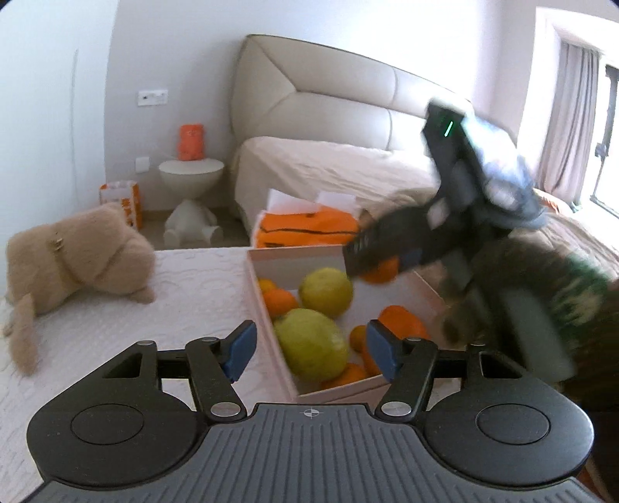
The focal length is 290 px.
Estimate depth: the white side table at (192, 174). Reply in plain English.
Estimated at 1.228m.
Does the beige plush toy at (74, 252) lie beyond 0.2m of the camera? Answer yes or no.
yes
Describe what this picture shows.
A black gripper is in front of an open box of fruit in a bedroom, with a soft toy lying nearby and another robotic gripper reaching in from the right.
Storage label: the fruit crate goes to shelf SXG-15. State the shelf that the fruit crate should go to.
The fruit crate should go to shelf SXG-15.
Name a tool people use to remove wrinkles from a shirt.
A clothes iron
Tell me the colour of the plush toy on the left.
The plush toy is beige.
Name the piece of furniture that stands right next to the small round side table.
The side table stands next to the bed.
